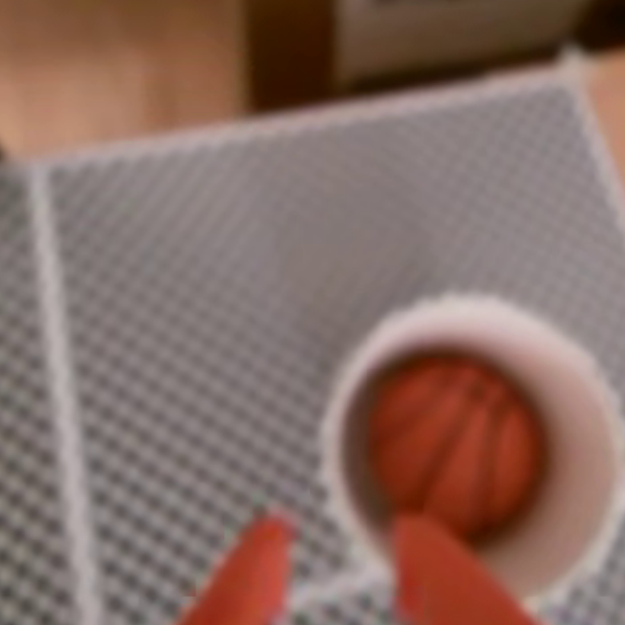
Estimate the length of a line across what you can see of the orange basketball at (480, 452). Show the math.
Physical size ≈ 6.6 cm
Edges: (368, 413), (544, 474)
Size in the image = sqrt((544 - 368)^2 + (474 - 413)^2) = 186 px
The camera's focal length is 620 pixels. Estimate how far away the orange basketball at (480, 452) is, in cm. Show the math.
Depth = focal length * physical size / size in the image = 620 * 6.6 / 186 = 22.0 cm
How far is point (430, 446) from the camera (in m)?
0.209
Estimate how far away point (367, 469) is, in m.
0.207
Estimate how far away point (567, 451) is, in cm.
20.9
